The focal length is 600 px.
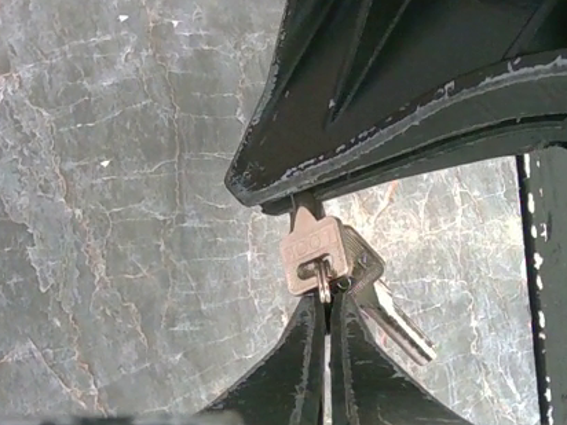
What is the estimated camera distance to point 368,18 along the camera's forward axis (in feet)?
0.42

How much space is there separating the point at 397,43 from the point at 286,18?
0.03m

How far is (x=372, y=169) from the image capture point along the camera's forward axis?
5.48 inches

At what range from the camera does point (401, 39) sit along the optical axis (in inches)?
5.06

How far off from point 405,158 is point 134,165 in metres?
0.17

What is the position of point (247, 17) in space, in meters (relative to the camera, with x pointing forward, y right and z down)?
(0.310, -0.018, -0.099)

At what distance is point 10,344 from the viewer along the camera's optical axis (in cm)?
25.1

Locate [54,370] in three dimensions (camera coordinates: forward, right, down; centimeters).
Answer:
(25.3, -9.5, 6.6)

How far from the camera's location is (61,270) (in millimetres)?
262

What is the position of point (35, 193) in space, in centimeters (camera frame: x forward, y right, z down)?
(26.6, -10.6, -0.8)

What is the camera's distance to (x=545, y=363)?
12.41 inches

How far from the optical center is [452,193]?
0.32 metres

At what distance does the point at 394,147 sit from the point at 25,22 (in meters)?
0.22

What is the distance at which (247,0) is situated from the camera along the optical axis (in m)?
0.31

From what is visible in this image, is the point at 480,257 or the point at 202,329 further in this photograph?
the point at 480,257

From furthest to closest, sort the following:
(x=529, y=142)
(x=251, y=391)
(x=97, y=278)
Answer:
(x=97, y=278) > (x=529, y=142) > (x=251, y=391)

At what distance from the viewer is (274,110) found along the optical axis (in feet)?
0.50

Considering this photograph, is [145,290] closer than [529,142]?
No

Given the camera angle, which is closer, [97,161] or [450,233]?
[97,161]

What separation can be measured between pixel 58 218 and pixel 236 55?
116 mm

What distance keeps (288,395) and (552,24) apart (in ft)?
0.24

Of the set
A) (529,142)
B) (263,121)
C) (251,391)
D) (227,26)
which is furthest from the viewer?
(227,26)

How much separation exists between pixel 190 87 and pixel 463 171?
152 millimetres
